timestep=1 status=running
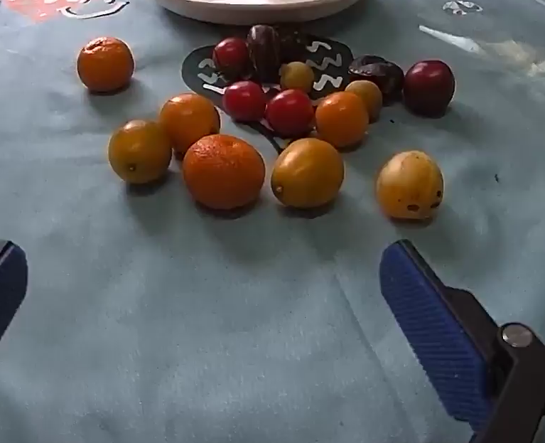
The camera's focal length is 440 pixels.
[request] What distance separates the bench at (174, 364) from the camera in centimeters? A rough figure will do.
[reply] Approximately 18 cm.
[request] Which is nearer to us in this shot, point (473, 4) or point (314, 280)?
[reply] Point (314, 280) is closest.
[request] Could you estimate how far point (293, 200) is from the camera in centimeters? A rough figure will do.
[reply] About 23 cm.
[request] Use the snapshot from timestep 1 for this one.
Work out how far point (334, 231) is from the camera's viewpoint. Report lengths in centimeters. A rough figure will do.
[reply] Close to 23 cm.
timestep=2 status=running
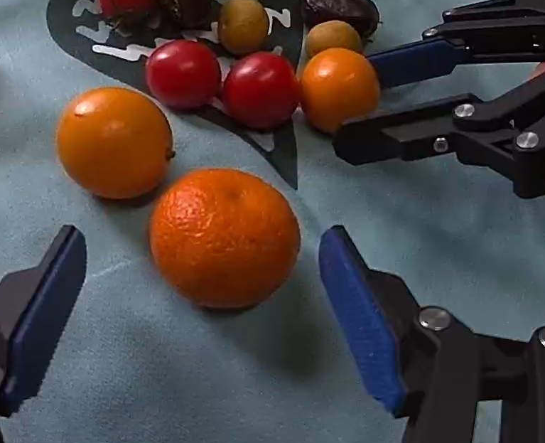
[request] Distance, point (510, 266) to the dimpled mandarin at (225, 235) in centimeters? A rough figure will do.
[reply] roughly 13 cm
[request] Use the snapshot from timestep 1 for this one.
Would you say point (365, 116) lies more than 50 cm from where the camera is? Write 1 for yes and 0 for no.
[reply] 0
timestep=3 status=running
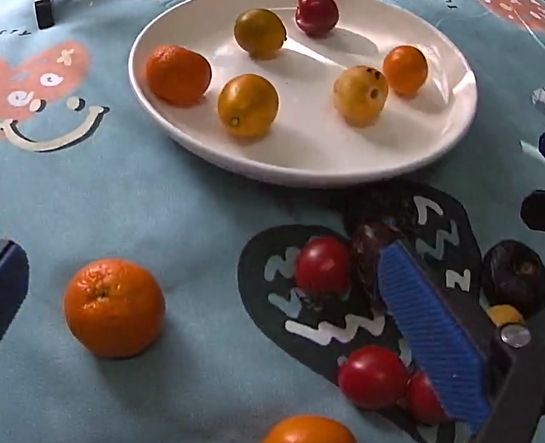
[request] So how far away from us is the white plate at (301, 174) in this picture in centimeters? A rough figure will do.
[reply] Its depth is about 22 cm.
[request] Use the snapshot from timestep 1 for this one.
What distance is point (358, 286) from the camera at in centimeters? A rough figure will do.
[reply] The depth is 21 cm.
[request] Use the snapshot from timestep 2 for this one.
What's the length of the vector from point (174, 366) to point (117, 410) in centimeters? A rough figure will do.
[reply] I get 2 cm.
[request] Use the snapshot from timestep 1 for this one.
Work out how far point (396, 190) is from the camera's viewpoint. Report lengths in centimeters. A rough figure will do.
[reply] Close to 22 cm.
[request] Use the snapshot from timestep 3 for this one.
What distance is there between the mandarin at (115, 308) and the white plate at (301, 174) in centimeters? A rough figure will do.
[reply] Roughly 11 cm in a straight line.
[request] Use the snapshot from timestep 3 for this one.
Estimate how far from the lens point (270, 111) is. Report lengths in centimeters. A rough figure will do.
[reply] It's about 26 cm away.
